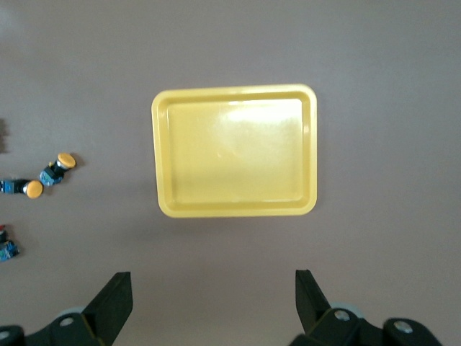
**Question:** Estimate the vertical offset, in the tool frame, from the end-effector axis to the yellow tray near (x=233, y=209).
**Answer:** Down: 0.063 meters

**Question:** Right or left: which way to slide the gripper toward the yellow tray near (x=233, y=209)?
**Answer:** Right

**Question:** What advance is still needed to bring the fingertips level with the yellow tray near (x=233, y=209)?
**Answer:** 0.418 meters

